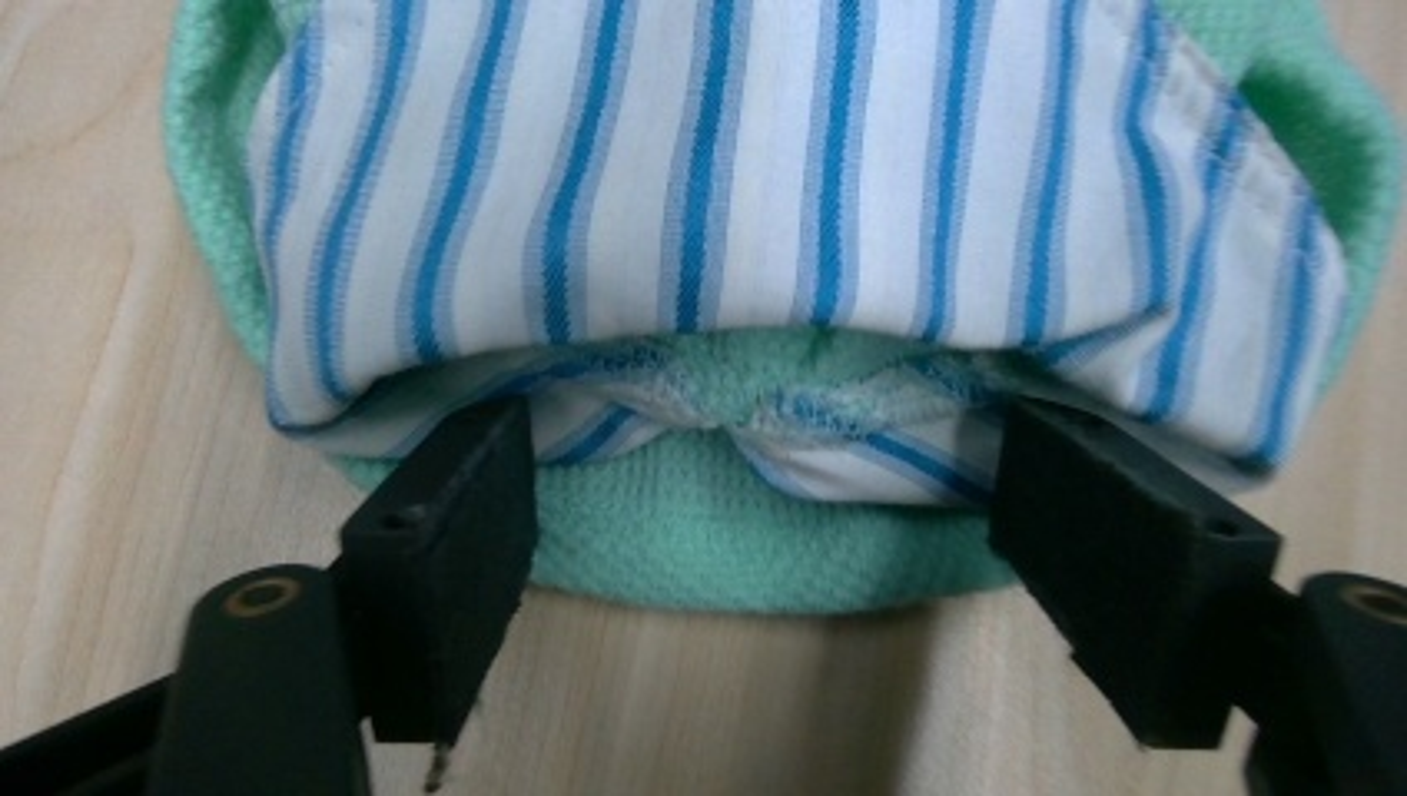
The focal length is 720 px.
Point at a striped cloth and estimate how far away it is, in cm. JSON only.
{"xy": [569, 180], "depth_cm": 7.4}
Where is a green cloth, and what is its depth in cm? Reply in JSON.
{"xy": [671, 535], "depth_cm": 9.6}
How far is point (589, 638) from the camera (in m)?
0.11
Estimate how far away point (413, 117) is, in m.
0.08
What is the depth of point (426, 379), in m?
0.09
